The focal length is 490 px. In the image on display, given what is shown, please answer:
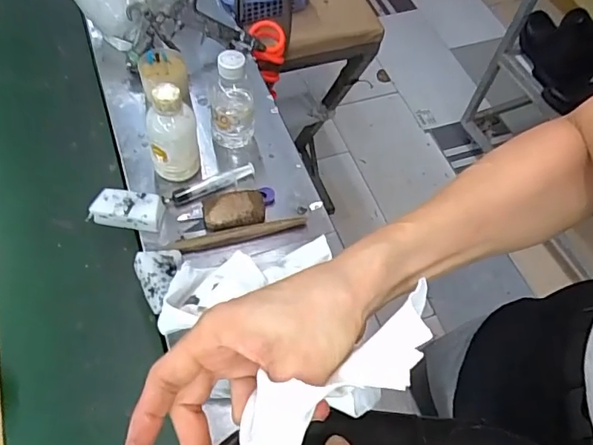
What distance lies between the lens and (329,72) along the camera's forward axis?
128.2 centimetres

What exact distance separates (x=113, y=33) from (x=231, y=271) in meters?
0.441

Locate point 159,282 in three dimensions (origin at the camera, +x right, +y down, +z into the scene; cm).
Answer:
(-14.3, 6.3, 50.7)

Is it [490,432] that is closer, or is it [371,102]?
[490,432]

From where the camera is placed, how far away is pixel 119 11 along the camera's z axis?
0.695 meters

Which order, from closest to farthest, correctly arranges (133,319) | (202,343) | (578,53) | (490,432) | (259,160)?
(202,343), (490,432), (133,319), (259,160), (578,53)

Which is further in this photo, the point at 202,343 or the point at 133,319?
the point at 133,319

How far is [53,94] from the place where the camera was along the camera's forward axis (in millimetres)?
720

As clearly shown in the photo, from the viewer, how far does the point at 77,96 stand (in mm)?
715

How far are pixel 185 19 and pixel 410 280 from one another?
0.583 m

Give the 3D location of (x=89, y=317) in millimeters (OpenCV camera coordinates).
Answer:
(-236, 108, 552)

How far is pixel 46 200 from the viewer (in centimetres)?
63.8

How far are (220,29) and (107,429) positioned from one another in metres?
0.558

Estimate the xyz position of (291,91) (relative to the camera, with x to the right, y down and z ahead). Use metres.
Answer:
(-0.014, -0.346, 1.300)

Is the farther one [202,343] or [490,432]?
[490,432]

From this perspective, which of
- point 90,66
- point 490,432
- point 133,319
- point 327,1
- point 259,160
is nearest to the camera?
point 490,432

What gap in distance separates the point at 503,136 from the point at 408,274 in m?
1.673

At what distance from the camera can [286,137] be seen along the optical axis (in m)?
0.693

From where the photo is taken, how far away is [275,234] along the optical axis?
596 millimetres

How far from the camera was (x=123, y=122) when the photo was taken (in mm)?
686

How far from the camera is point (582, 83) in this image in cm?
137.7

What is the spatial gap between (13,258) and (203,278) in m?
0.263

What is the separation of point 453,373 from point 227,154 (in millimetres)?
387
